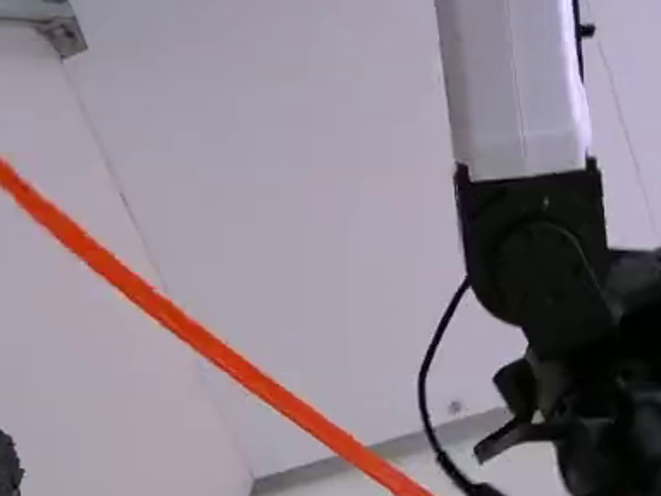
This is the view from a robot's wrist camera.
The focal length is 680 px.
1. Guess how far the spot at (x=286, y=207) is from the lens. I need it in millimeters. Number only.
836
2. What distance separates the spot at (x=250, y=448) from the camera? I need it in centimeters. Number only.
94.4
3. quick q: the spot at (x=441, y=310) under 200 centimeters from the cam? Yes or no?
Yes.
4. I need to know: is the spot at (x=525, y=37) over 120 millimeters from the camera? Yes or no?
Yes.
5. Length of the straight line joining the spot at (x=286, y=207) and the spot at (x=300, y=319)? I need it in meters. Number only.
0.149
